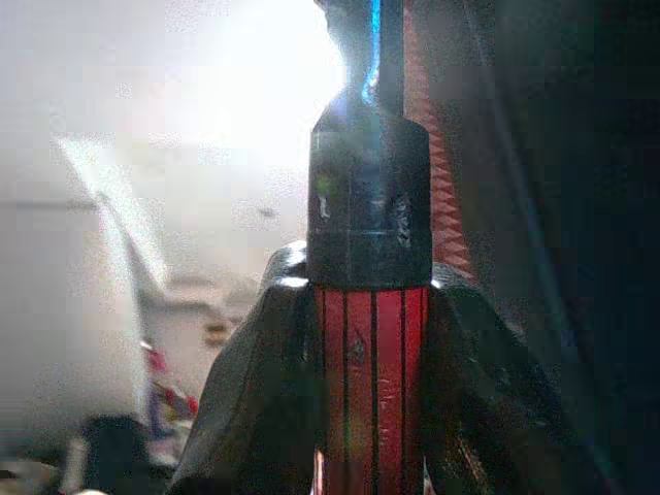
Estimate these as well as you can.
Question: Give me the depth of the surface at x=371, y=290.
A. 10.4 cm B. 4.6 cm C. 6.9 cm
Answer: C. 6.9 cm

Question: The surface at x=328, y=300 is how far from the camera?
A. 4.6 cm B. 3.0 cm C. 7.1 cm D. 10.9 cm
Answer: C. 7.1 cm

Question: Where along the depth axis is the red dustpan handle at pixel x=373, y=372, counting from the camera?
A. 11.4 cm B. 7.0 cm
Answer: B. 7.0 cm

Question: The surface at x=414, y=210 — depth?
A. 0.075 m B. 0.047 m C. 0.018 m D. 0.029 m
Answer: A. 0.075 m

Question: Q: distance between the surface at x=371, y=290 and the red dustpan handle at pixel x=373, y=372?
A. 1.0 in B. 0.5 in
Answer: B. 0.5 in

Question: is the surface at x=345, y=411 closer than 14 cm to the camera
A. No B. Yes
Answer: B. Yes

